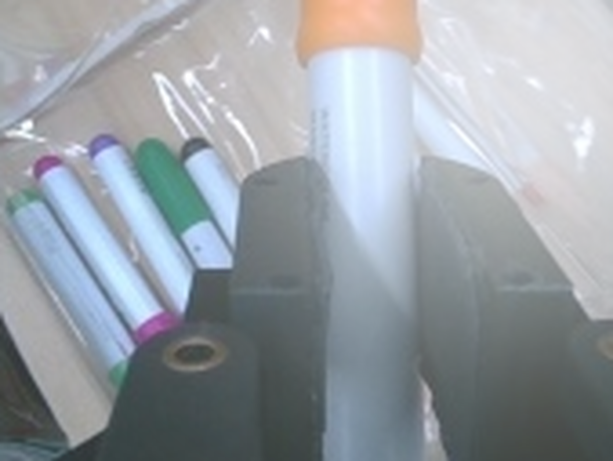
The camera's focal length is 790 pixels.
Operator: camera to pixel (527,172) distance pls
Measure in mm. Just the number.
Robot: 352
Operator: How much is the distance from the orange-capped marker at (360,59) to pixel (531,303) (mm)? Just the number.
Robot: 47
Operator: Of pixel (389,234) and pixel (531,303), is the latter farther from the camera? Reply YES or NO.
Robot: NO.
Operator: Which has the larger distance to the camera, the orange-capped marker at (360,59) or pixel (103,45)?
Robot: pixel (103,45)
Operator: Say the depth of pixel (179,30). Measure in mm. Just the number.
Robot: 371
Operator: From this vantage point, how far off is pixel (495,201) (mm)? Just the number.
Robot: 92
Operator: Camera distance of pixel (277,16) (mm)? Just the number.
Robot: 372
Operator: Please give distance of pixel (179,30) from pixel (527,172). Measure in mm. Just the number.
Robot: 175
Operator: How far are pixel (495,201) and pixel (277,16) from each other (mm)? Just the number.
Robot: 299
